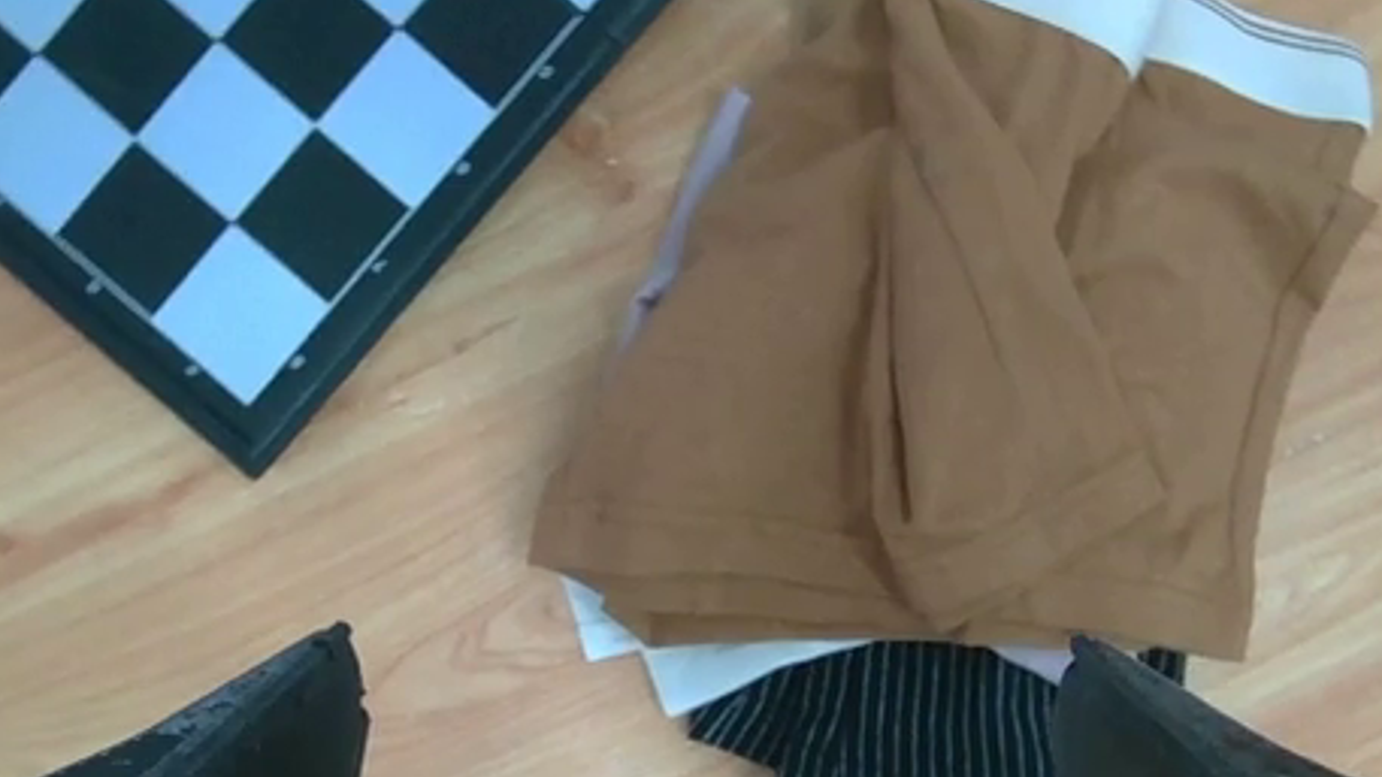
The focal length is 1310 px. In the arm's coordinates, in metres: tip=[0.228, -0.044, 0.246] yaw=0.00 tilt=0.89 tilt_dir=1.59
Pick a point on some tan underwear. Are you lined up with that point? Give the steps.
Tan underwear: pixel (932, 430)
Where the gripper would land if it went straight down: (717, 569)
Gap right in the picture ~ 0.056 m
Gap up in the picture ~ 0.037 m
Picture right, in the arm's axes = (cos(yaw), sin(yaw)) = (cos(0.00), sin(0.00)) = (1.000, 0.000)
Picture up, in the arm's axes = (-sin(yaw), cos(yaw)) = (0.000, 1.000)
Move = gap right * picture right + gap up * picture up = 0.056 * (1.000, 0.000) + 0.037 * (0.000, 1.000) = (0.056, 0.037) m
Target = tip + move = (0.228, -0.044) + (0.056, 0.037) = (0.284, -0.007) m
Length of the move = sqrt(0.056**2 + 0.037**2) = 0.067 m
Lined up (within 0.02 m)? 0.067 >= 0.02, so no
